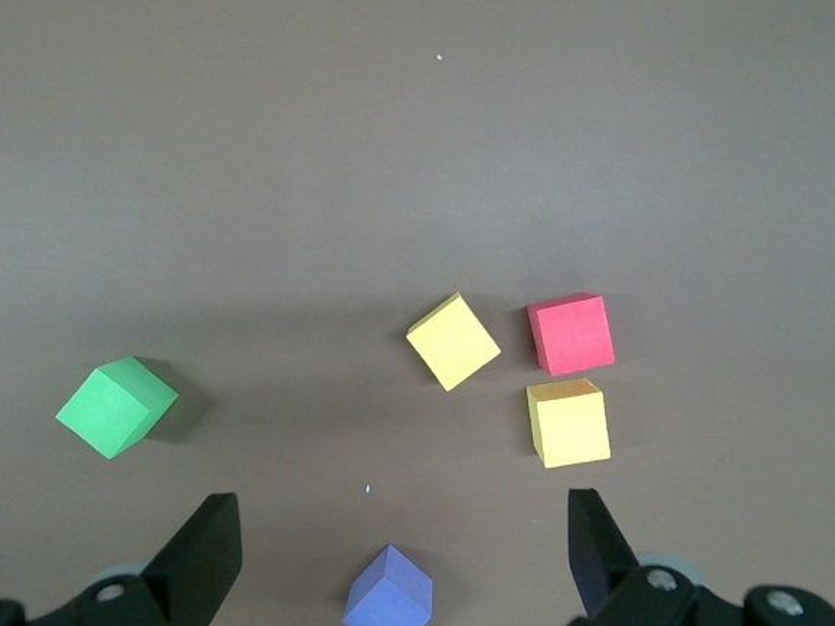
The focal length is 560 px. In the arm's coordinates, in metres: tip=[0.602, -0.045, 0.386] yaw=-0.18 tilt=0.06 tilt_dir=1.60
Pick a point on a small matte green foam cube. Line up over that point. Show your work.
Small matte green foam cube: at (123, 399)
Spot straight below the gripper: (430, 343)
Offset right in the picture: about -0.275 m
Offset up in the picture: about -0.046 m
Picture right, in the arm's axes = (cos(yaw), sin(yaw)) = (cos(-0.18), sin(-0.18)) = (0.984, -0.179)
Picture up, in the arm's axes = (-sin(yaw), cos(yaw)) = (0.179, 0.984)
Move = offset right * picture right + offset up * picture up = -0.275 * (0.984, -0.179) + (-0.046) * (0.179, 0.984) = (-0.279, 0.004) m
New position = tip + move = (0.602, -0.045) + (-0.279, 0.004) = (0.323, -0.041) m
Length of the move = sqrt((-0.279)^2 + 0.004^2) = 0.279 m
Lined up before moving (within 0.02 m)? 0.279 >= 0.02, so no
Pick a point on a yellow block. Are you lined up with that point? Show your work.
Yellow block: at (448, 337)
Spot straight below the gripper: (430, 343)
Offset right in the picture: about 0.016 m
Offset up in the picture: about 0.006 m
Picture right, in the arm's axes = (cos(yaw), sin(yaw)) = (cos(-0.18), sin(-0.18)) = (0.984, -0.179)
Picture up, in the arm's axes = (-sin(yaw), cos(yaw)) = (0.179, 0.984)
Move = offset right * picture right + offset up * picture up = 0.016 * (0.984, -0.179) + 0.006 * (0.179, 0.984) = (0.017, 0.003) m
New position = tip + move = (0.602, -0.045) + (0.017, 0.003) = (0.619, -0.042) m
Length of the move = sqrt(0.017^2 + 0.003^2) = 0.017 m
Lined up (within 0.02 m)? 0.017 < 0.02, so yes
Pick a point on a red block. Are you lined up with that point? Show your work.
Red block: at (570, 327)
Spot straight below the gripper: (430, 343)
Offset right in the picture: about 0.124 m
Offset up in the picture: about 0.012 m
Picture right, in the arm's axes = (cos(yaw), sin(yaw)) = (cos(-0.18), sin(-0.18)) = (0.984, -0.179)
Picture up, in the arm's axes = (-sin(yaw), cos(yaw)) = (0.179, 0.984)
Move = offset right * picture right + offset up * picture up = 0.124 * (0.984, -0.179) + 0.012 * (0.179, 0.984) = (0.124, -0.010) m
New position = tip + move = (0.602, -0.045) + (0.124, -0.010) = (0.726, -0.055) m
Length of the move = sqrt(0.124^2 + (-0.010)^2) = 0.124 m
Lined up (within 0.02 m)? 0.124 >= 0.02, so no
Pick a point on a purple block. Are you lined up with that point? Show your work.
Purple block: at (387, 608)
Spot straight below the gripper: (430, 343)
Offset right in the picture: about -0.044 m
Offset up in the picture: about -0.246 m
Picture right, in the arm's axes = (cos(yaw), sin(yaw)) = (cos(-0.18), sin(-0.18)) = (0.984, -0.179)
Picture up, in the arm's axes = (-sin(yaw), cos(yaw)) = (0.179, 0.984)
Move = offset right * picture right + offset up * picture up = -0.044 * (0.984, -0.179) + (-0.246) * (0.179, 0.984) = (-0.087, -0.234) m
New position = tip + move = (0.602, -0.045) + (-0.087, -0.234) = (0.515, -0.279) m
Length of the move = sqrt((-0.087)^2 + (-0.234)^2) = 0.250 m
Lined up (within 0.02 m)? 0.250 >= 0.02, so no
